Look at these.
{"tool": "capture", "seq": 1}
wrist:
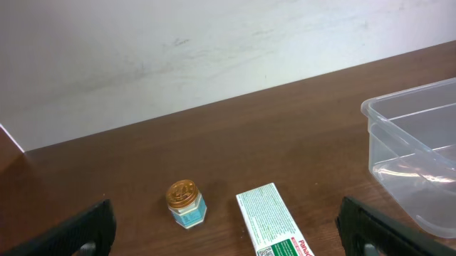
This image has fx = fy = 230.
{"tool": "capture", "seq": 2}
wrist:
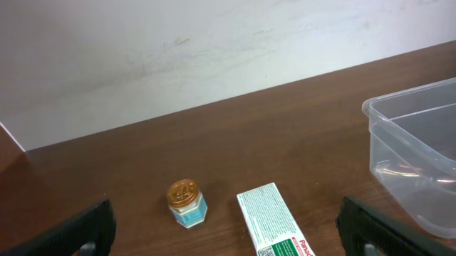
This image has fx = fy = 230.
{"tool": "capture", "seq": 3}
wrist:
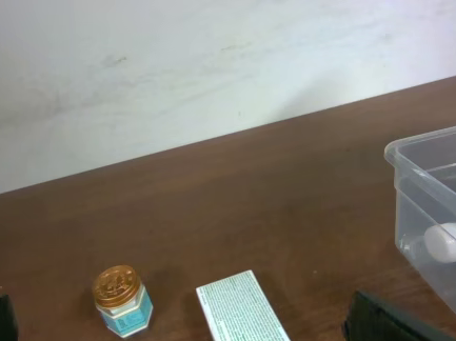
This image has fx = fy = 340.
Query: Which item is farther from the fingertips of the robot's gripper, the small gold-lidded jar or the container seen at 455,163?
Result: the container
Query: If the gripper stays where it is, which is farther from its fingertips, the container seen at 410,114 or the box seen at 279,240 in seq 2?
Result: the container
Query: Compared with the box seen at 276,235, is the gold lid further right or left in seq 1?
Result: left
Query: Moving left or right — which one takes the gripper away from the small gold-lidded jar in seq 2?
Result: right
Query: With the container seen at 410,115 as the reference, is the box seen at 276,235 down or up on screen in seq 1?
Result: down
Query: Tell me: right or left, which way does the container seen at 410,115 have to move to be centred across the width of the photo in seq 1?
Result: left
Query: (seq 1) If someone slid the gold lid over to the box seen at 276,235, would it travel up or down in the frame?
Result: down
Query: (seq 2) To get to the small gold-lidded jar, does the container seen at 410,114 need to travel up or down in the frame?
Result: down
